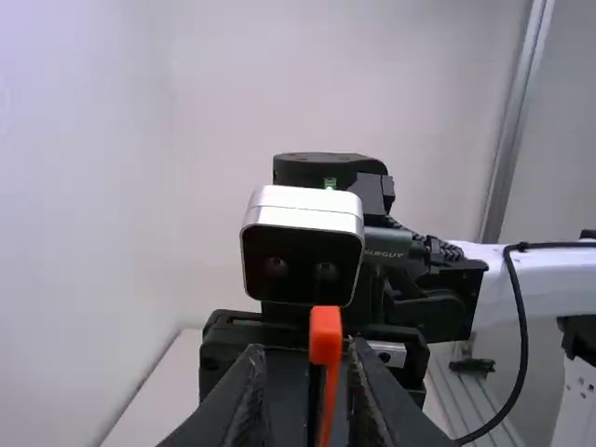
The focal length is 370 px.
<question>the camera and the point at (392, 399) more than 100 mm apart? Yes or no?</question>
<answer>No.</answer>
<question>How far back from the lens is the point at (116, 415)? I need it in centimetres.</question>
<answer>I'd say 73.2 cm.</answer>
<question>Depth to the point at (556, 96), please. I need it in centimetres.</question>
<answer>76.2 cm from the camera.</answer>
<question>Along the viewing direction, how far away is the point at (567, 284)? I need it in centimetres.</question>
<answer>It's 29.4 cm away.</answer>
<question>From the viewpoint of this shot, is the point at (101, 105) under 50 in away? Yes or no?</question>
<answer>Yes.</answer>
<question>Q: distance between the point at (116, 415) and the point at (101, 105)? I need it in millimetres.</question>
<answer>It comes to 606 mm.</answer>
